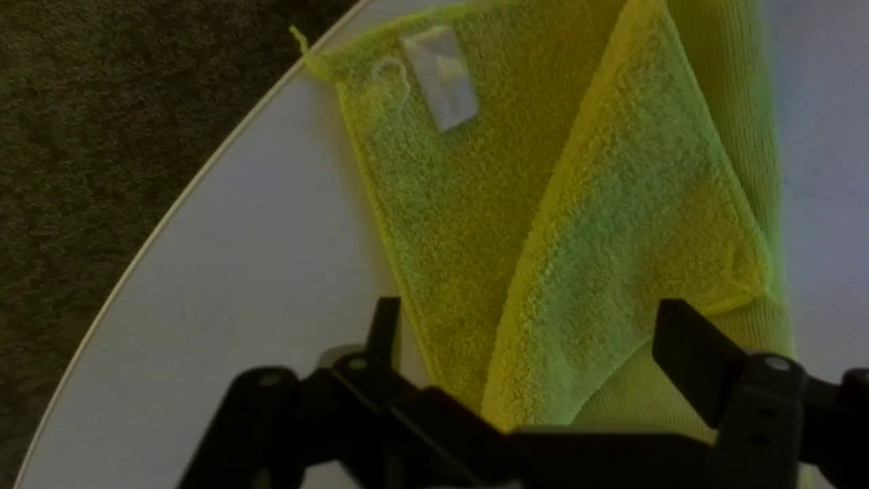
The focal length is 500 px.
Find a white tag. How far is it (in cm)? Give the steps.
Pixel: (441, 78)
Opposite edges: (425, 30), (462, 123)
Span in the image = √((462 − 425)² + (123 − 30)²) = 100 px
Actual span ≈ 3.8 cm
Depth = focal length × actual span / span in the image = 500 × 3.8 / 100 = 19.0 cm
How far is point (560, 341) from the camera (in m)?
0.214
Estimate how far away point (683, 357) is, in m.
0.144
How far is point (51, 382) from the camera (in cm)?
104.0
